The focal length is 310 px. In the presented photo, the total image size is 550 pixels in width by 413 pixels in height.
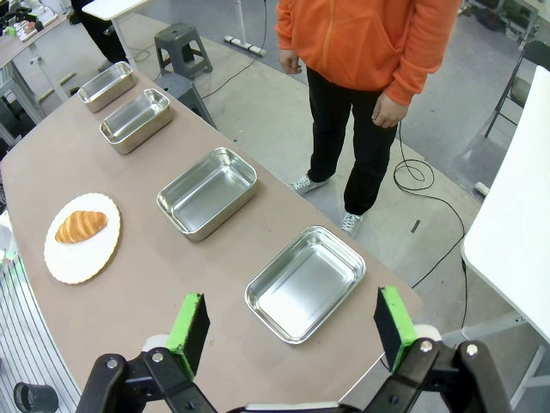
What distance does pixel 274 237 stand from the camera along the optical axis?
581 millimetres

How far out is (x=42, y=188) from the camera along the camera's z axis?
27.30 inches

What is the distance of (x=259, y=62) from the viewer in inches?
92.12

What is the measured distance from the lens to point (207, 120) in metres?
1.812

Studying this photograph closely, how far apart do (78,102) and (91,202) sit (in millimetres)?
481

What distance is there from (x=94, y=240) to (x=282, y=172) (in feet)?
4.272

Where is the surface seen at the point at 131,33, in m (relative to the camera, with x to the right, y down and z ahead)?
(-1.707, -2.140, 2.968)

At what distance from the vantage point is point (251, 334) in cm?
49.8

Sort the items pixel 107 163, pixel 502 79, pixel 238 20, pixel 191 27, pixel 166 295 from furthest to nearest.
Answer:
pixel 238 20
pixel 502 79
pixel 191 27
pixel 107 163
pixel 166 295

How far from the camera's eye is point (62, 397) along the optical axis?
0.553 meters

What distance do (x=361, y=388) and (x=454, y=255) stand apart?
835 millimetres

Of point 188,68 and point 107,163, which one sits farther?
point 188,68

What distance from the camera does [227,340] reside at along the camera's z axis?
494 millimetres

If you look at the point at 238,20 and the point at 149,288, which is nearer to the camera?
the point at 149,288

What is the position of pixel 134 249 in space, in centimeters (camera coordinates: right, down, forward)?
(-28.9, 7.3, 58.8)

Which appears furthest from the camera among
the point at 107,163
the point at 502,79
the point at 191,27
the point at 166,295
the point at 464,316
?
the point at 502,79

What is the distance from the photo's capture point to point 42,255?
59.4 cm

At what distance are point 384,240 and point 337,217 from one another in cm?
27.8

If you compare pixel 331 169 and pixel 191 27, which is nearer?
pixel 331 169

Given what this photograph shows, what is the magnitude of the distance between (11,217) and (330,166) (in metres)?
1.372

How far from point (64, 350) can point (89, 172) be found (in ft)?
1.462

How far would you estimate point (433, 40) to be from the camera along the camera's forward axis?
56.8cm

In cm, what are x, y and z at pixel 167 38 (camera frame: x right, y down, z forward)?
(-79.0, -127.5, 191.4)
